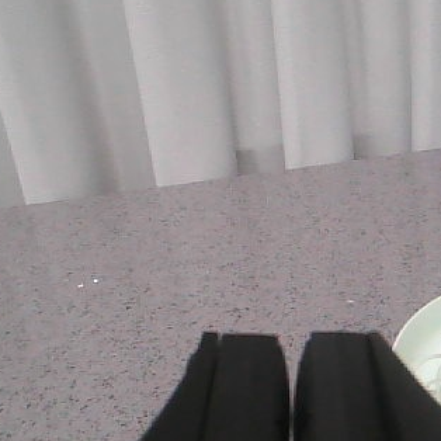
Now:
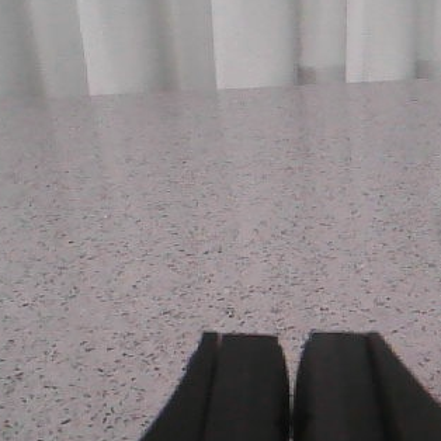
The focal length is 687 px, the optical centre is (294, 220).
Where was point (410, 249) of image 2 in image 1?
hidden
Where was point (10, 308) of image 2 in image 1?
out of view
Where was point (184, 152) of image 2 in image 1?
[129, 288]
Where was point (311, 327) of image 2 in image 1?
out of view
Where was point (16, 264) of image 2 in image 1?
out of view
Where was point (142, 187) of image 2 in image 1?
[88, 348]
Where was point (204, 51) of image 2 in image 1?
[140, 145]
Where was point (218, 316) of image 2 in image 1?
out of view
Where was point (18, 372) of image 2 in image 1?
out of view
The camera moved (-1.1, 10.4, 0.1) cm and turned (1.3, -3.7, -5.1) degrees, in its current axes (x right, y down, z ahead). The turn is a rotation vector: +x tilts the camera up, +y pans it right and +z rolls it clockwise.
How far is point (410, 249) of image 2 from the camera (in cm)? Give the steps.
Same point in image 1: hidden, so can't triangulate
Estimated depth ≈ 34.7 cm
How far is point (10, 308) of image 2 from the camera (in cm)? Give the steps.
Same point in image 1: out of view, so can't triangulate
Estimated depth ≈ 31.8 cm
